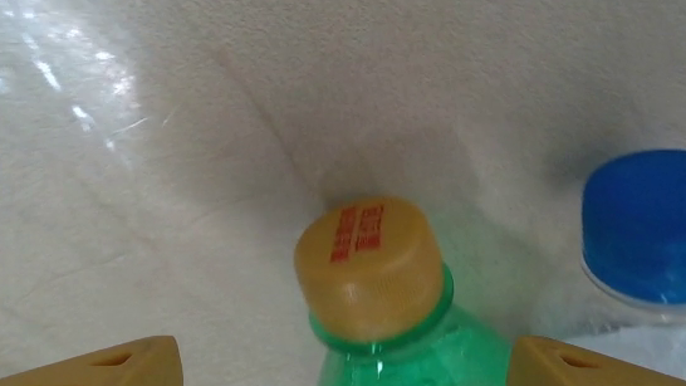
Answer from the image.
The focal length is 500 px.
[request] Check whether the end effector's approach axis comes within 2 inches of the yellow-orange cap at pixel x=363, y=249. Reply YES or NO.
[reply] YES
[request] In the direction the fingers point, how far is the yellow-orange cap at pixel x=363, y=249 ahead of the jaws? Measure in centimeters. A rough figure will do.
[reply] 1
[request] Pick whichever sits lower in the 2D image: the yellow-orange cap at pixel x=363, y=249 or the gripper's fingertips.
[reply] the gripper's fingertips
